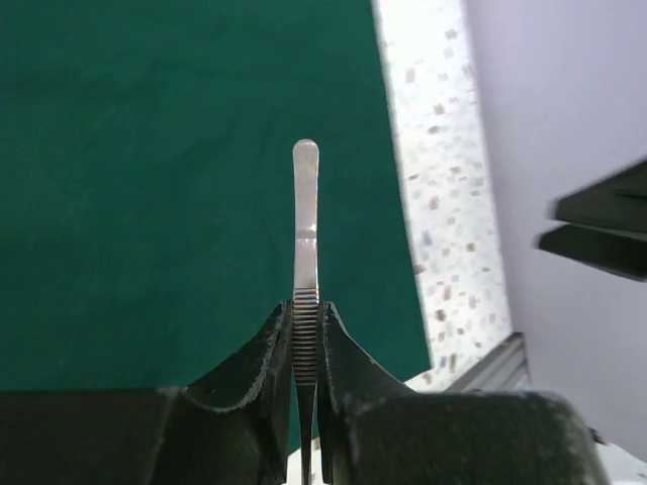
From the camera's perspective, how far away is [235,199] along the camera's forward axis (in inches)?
11.13

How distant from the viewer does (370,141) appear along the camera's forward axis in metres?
0.404

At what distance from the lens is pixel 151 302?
234mm

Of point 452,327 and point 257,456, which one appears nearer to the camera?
point 257,456

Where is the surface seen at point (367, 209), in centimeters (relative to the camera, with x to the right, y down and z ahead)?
(3.7, -3.6, 39.2)

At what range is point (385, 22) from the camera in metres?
0.450

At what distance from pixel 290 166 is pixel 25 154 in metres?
0.177

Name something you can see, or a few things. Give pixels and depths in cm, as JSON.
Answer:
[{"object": "tweezers", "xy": [306, 217], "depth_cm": 15.6}]

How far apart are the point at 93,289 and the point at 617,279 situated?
26.61 inches

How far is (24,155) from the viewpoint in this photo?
0.641 feet

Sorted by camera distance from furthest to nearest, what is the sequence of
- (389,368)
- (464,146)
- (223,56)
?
(464,146) > (389,368) > (223,56)

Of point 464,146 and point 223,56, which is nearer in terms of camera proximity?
point 223,56

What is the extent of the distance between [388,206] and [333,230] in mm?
93

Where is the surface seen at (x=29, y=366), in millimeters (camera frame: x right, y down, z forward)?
(-146, 59, 190)

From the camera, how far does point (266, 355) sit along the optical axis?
95 millimetres

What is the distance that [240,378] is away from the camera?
0.267ft

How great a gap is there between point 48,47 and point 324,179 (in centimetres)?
20.8

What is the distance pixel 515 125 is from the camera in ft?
2.162
